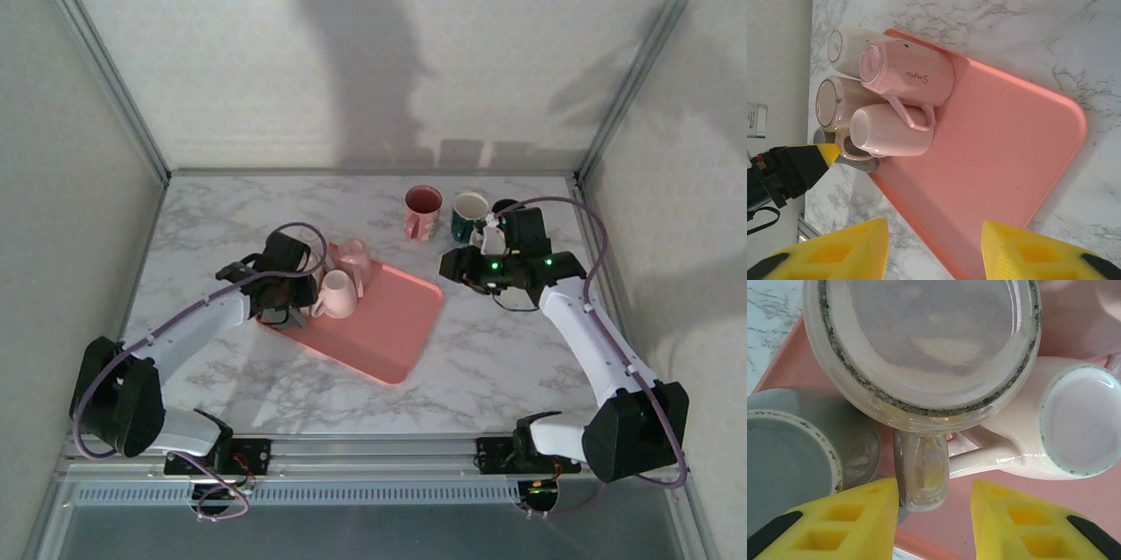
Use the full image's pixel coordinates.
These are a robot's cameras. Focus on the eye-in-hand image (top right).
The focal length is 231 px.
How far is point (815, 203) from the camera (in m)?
0.66
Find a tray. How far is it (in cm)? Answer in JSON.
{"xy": [1004, 164], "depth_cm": 27.5}
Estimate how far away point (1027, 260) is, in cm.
7.0
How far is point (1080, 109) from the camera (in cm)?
21.4
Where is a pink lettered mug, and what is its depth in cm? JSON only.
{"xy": [908, 73], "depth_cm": 27.1}
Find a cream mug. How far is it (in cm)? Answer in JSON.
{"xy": [844, 44], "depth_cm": 31.9}
